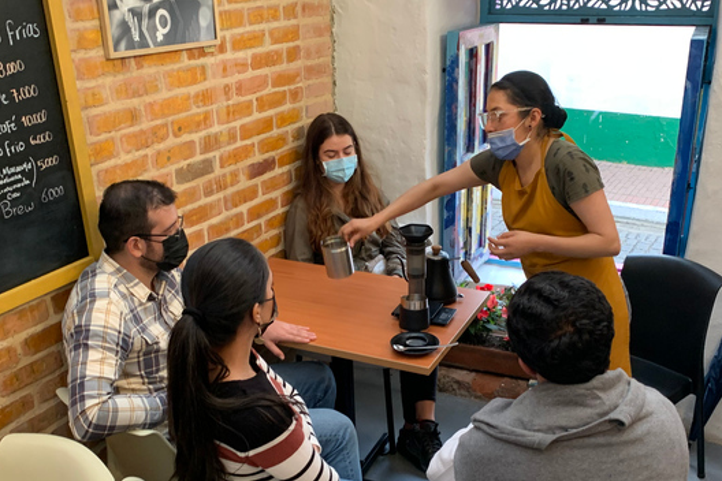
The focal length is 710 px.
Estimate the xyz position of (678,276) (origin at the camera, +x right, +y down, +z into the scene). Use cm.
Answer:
(123, 14, 271)

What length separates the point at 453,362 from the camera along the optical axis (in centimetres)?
340

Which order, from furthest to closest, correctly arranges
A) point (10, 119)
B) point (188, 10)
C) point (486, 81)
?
point (486, 81) → point (188, 10) → point (10, 119)

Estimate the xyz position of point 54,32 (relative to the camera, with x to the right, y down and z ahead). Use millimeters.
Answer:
(-853, -578, 2041)

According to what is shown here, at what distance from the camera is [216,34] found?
2649 millimetres

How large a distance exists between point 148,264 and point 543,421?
1.29 m

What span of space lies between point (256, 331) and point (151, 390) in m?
0.71

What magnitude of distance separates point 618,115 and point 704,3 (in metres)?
3.12

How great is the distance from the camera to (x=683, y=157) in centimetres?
295

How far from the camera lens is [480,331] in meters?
3.40

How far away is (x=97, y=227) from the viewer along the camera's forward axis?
225 cm

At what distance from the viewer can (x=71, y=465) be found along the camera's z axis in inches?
64.9

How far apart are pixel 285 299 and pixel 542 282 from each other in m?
1.38

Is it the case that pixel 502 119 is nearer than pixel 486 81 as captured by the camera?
Yes

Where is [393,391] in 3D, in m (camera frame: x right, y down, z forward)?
(0.16, 0.75, 3.48)

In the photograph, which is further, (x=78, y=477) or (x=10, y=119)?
(x=10, y=119)

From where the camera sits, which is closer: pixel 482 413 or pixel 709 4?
pixel 482 413

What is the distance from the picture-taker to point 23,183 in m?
2.03

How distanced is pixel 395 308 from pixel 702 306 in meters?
1.17

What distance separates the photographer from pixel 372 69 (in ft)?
11.0

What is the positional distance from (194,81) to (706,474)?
2527 mm

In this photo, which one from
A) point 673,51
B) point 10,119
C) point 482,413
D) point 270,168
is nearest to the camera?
point 482,413

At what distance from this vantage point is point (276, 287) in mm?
2741
